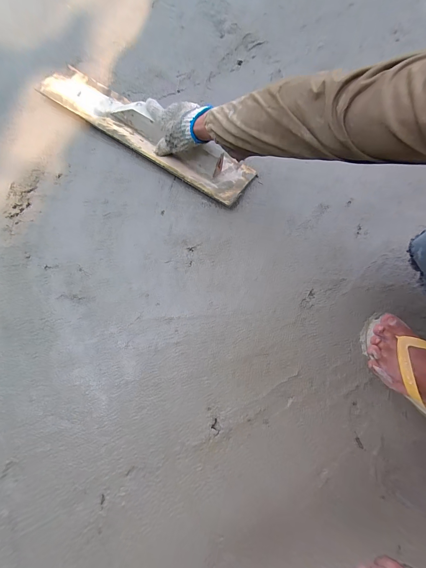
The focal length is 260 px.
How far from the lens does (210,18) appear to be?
2.380 ft

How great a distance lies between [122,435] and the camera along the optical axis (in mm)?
483

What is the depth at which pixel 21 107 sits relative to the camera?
2.116ft

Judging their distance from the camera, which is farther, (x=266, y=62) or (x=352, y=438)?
(x=266, y=62)

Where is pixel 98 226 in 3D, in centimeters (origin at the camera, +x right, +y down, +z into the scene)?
(-25.6, -12.9, 58.4)

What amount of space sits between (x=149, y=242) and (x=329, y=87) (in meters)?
0.410

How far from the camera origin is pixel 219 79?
69.0cm

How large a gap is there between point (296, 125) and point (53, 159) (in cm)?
58.0

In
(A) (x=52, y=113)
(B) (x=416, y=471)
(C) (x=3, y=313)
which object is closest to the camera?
(B) (x=416, y=471)

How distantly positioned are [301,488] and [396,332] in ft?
1.085

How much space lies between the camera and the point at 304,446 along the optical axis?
475mm

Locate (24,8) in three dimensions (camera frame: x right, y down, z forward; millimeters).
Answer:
(-537, -786, 744)

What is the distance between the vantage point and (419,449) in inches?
19.06

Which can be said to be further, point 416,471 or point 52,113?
point 52,113

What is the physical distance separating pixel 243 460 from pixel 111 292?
409 millimetres

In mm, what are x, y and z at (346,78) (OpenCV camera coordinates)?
(138, -214, 271)

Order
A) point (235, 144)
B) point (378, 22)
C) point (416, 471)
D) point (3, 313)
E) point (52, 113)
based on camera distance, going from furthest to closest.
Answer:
point (378, 22) → point (52, 113) → point (3, 313) → point (416, 471) → point (235, 144)

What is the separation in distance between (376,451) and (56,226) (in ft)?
2.582

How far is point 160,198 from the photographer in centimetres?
59.5

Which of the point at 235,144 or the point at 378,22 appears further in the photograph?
the point at 378,22

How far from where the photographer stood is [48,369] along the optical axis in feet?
1.693

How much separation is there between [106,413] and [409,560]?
0.582m

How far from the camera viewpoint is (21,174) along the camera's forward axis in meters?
0.625
